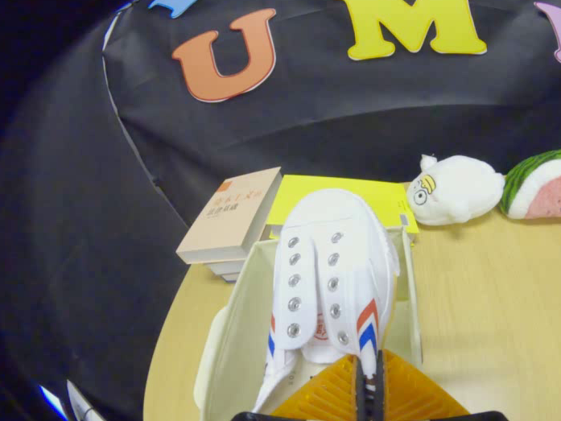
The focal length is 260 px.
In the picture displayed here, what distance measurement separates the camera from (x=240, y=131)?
2.315 feet

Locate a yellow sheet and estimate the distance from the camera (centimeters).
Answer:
[387,199], 47.0 centimeters

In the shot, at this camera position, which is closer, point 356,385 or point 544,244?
point 356,385

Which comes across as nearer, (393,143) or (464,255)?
(464,255)

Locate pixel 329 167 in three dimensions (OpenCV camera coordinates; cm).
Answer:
(13.1, -13.8, 71.4)

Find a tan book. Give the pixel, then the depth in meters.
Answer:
(228,219), 0.490 meters

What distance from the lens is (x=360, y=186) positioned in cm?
51.0

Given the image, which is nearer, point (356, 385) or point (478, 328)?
point (356, 385)

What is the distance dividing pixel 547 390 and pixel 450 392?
0.14 meters

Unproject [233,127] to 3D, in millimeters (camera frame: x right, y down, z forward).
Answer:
(-150, -268, 702)

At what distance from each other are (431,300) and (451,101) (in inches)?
21.57

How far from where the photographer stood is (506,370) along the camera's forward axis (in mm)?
160

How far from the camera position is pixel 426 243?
409mm

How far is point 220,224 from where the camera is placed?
1.593 feet

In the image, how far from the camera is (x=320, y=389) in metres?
0.09

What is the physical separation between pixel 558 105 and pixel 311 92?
2.298 feet

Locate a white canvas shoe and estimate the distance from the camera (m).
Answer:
(333,263), 0.151 m

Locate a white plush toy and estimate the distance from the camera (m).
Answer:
(454, 189), 0.366 m

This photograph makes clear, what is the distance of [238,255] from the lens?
1.403ft

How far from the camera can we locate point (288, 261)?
0.534 feet

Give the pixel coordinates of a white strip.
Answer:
[269,392]

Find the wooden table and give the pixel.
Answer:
(542, 319)

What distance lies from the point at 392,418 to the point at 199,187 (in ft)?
2.93
